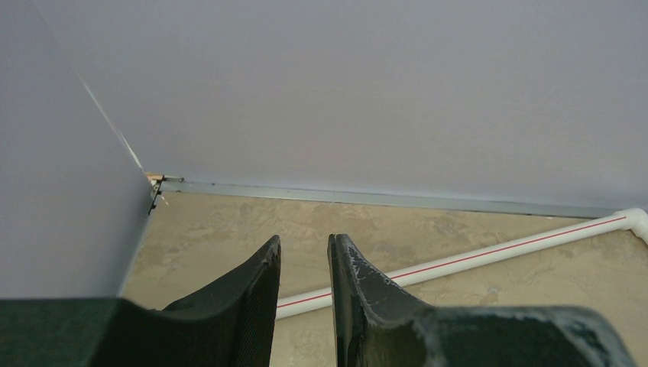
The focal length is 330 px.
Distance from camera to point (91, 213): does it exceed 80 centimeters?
No
